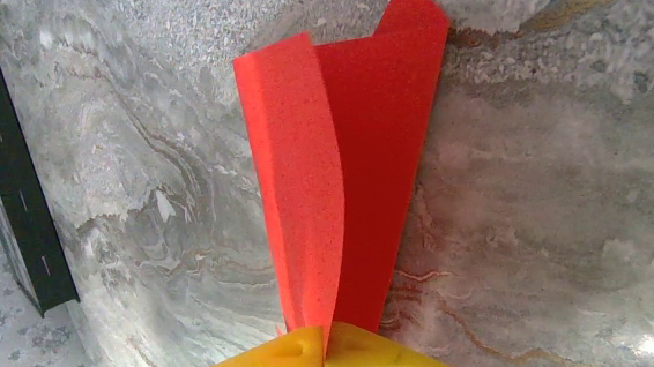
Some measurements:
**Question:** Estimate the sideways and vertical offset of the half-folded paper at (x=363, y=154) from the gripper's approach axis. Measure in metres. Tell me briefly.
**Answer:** It's 0.010 metres to the right and 0.029 metres up.

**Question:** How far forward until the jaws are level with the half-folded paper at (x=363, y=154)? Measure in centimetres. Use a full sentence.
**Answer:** Along the gripper's pointing direction, the half-folded paper at (x=363, y=154) lies ahead of the fingertips by 3.5 centimetres.

